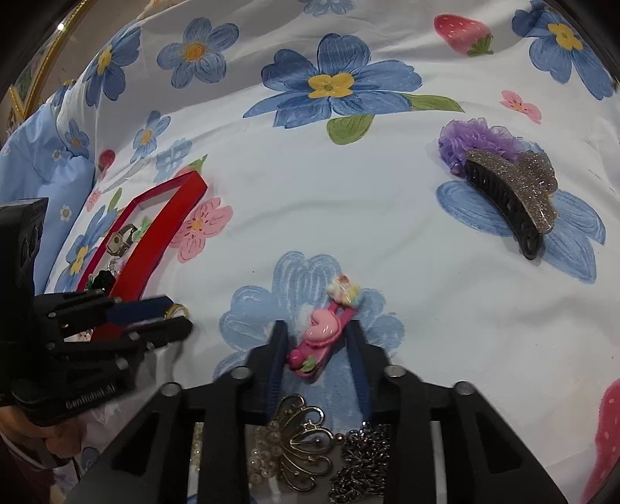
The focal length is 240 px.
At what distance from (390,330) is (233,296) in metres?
0.103

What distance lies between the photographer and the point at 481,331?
3.84 inches

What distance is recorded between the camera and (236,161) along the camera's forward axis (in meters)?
0.260

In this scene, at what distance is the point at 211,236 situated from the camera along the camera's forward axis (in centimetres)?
20.1

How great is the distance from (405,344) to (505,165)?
0.143 metres

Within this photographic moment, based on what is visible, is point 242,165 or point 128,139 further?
point 128,139

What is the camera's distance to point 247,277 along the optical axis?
16.1 cm

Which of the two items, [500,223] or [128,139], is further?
[128,139]

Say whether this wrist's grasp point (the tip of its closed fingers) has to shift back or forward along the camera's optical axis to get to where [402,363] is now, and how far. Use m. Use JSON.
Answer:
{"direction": "back", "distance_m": 0.025}

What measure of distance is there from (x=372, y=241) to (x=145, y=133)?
23.19 inches

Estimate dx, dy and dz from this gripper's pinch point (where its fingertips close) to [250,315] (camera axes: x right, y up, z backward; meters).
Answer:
(-0.042, 0.006, -0.015)

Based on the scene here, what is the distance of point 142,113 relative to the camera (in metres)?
0.372

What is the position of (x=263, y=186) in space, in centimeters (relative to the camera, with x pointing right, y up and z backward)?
(-4.9, 7.6, -21.4)

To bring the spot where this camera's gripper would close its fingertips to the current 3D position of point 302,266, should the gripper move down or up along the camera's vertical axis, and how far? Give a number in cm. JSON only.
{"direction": "up", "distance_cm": 3.6}

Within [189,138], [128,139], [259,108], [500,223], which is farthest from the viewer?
[128,139]

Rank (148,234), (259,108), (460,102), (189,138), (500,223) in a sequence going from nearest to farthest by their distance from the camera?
1. (500,223)
2. (148,234)
3. (460,102)
4. (259,108)
5. (189,138)

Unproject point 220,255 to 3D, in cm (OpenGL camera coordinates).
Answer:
(-7.6, 0.8, -18.2)

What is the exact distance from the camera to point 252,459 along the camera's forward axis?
3.43 inches

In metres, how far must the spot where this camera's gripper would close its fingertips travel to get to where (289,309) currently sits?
0.022

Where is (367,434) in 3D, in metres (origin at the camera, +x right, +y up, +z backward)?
(0.024, -0.077, -0.088)

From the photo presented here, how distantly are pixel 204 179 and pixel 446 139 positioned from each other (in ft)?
0.905

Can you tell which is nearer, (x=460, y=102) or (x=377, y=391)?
(x=377, y=391)

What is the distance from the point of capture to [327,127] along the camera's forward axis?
0.234 m

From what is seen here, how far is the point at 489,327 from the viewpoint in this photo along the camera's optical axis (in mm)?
97

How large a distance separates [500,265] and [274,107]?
0.367m

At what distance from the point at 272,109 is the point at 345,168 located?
0.725 feet

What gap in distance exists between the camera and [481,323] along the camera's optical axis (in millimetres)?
99
